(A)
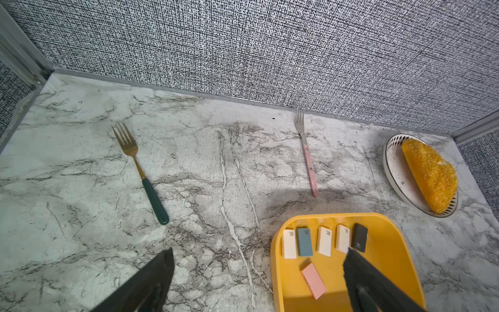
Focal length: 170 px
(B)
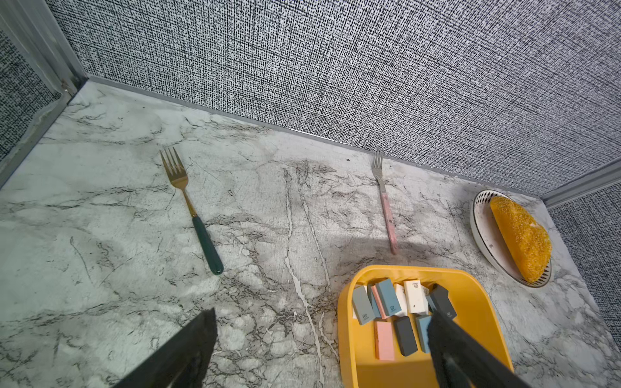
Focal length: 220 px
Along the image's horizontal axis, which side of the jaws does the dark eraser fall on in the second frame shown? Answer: right
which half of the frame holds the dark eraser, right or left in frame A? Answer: right
